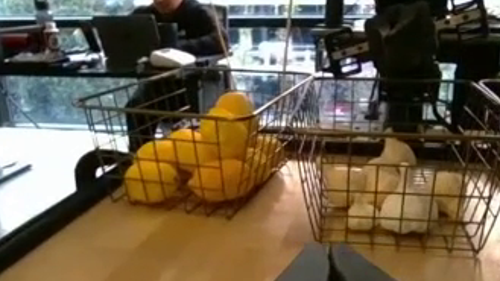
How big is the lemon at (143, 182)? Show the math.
Physical size ~ 6.3 cm
Edge pixels: (125, 182), (178, 182)
Size in pixels = 178 - 125 = 53 px
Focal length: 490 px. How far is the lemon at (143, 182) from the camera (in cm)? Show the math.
Depth = focal length * physical size / size in pixels = 490 * 6.3 / 53 = 58.2 cm
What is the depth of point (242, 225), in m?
0.53
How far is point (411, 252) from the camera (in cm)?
47.5
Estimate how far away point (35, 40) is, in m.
2.39
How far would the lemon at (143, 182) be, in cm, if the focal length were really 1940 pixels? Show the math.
Depth = focal length * physical size / size in pixels = 1940 * 6.3 / 53 = 230.6 cm
